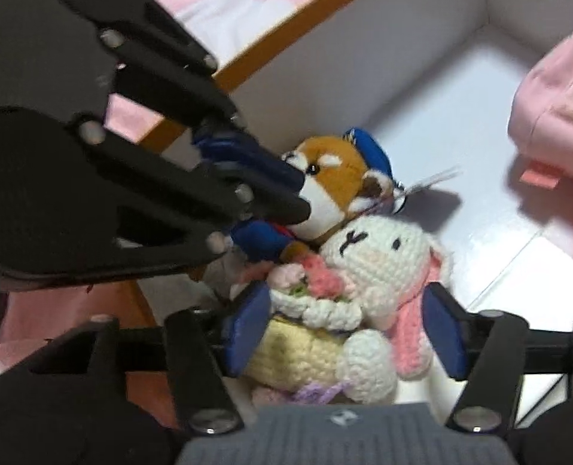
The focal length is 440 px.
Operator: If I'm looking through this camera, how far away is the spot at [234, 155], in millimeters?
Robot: 169
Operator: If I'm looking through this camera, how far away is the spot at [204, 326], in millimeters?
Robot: 105
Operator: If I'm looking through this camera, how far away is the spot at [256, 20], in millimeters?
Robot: 297
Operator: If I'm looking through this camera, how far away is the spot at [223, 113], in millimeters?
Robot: 170
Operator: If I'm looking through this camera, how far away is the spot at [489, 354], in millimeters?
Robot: 77
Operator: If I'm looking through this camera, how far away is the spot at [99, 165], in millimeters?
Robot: 120
